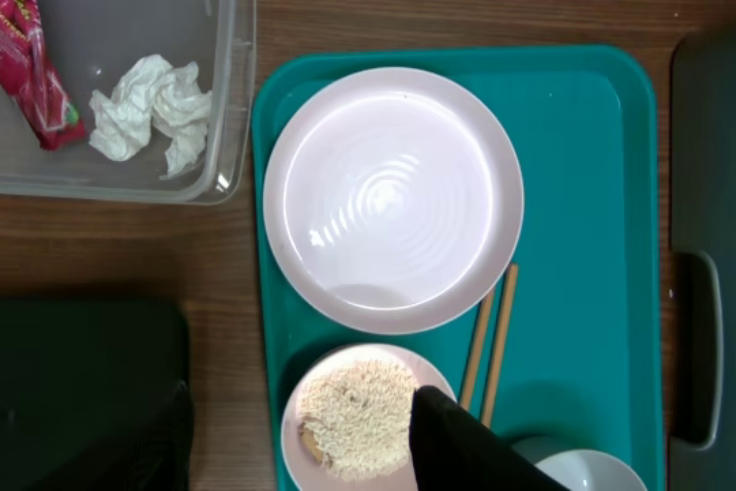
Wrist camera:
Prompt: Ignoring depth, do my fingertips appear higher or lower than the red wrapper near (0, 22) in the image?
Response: lower

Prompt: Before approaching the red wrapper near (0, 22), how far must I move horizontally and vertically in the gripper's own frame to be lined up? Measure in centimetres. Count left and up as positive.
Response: (18.4, 7.8)

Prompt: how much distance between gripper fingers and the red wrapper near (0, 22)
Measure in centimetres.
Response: 30.4

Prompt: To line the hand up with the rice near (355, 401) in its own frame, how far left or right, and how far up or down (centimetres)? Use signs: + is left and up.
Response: (-3.7, -16.9)

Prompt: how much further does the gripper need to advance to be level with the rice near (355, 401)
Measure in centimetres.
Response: 16.7

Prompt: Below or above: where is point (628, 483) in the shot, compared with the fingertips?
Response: below

